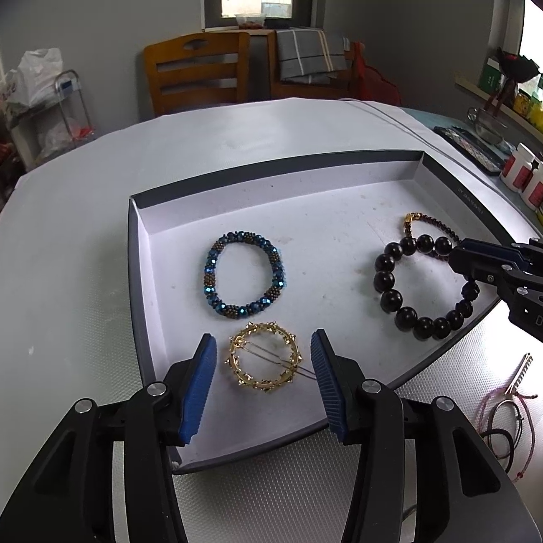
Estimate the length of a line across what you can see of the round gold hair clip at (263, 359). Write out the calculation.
Real span ≈ 3.7 cm
Edge pixels: (235, 374), (296, 343)
Span in pixels = √((296 − 235)² + (374 − 343)²) = 68 px
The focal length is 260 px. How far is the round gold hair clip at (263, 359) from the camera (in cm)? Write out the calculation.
Distance from the camera = focal length × real span ÷ span in pixels = 260 × 3.7 ÷ 68 = 14.1 cm
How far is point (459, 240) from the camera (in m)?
0.190
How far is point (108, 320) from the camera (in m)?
0.149
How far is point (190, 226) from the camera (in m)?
0.193
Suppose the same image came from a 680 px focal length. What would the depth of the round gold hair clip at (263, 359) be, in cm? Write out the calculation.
Distance from the camera = focal length × real span ÷ span in pixels = 680 × 3.7 ÷ 68 = 37.0 cm
